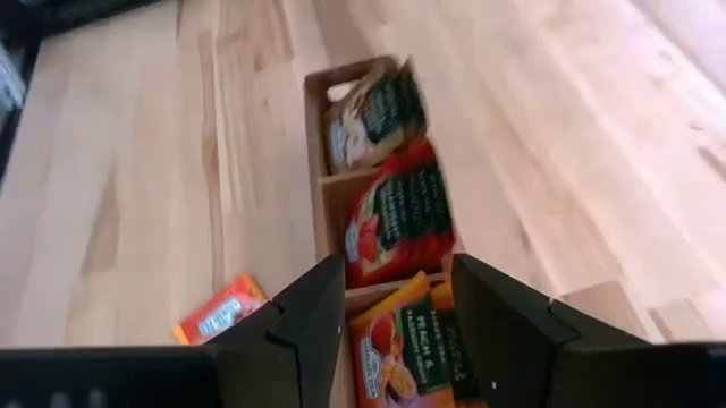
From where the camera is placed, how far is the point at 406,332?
0.186 meters

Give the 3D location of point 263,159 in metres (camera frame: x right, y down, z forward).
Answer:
(-0.093, -0.040, 0.322)

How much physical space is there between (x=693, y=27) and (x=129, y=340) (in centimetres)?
51.3

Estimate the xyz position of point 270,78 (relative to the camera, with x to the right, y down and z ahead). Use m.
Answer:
(-0.100, -0.126, 0.366)

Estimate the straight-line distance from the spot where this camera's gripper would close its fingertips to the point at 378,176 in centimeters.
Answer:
12.9

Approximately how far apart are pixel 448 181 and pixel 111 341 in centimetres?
27.9

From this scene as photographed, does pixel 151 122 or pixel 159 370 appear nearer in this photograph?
pixel 159 370

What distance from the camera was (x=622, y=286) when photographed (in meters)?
0.228

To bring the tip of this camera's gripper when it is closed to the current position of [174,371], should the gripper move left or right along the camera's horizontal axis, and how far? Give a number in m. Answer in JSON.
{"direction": "left", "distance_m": 0.029}

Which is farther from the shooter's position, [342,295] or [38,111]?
[38,111]

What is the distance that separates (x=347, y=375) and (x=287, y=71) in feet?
0.949

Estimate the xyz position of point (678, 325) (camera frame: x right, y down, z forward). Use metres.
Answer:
(0.181, 0.071, 0.213)

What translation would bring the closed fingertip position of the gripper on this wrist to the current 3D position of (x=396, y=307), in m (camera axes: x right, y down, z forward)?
(0.003, 0.037, 0.089)

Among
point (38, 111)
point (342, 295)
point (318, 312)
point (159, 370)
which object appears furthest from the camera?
point (38, 111)

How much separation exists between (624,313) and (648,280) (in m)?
0.027

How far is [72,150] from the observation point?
369 millimetres

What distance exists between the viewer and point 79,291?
0.962 feet

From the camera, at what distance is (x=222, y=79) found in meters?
0.377

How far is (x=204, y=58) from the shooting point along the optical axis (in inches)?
15.65

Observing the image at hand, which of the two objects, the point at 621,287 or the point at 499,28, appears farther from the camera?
the point at 499,28

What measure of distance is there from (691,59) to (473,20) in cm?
18.0

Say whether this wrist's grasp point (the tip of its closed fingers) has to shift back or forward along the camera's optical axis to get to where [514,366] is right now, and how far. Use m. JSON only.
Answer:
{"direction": "back", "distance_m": 0.039}

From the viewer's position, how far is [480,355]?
86 mm

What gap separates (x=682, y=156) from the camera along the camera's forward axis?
0.845ft

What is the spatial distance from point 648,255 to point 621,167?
66mm

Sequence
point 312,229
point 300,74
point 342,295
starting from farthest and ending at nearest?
point 300,74, point 312,229, point 342,295

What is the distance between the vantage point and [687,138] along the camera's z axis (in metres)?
0.263
